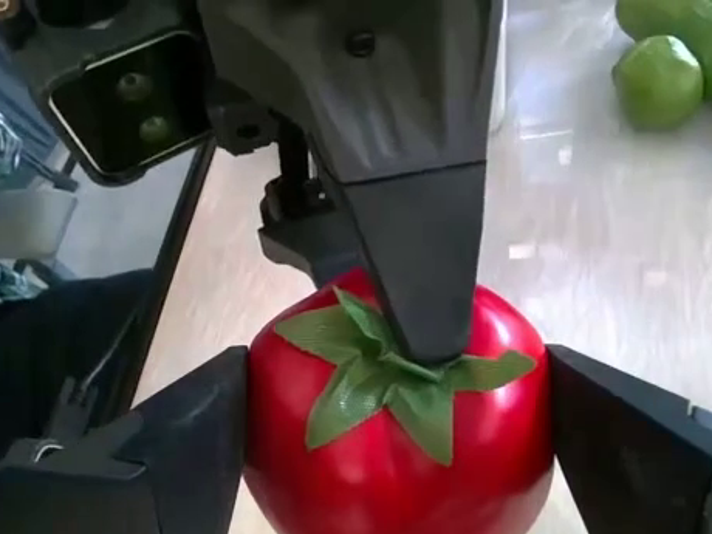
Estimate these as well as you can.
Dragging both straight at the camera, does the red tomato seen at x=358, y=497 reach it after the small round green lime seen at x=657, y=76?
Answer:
no
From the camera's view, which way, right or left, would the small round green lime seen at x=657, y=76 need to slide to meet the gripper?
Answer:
left
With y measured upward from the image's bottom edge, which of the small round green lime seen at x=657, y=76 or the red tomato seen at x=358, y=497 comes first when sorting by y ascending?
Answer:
the red tomato
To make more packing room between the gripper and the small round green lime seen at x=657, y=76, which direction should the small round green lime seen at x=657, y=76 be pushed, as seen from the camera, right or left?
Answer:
right
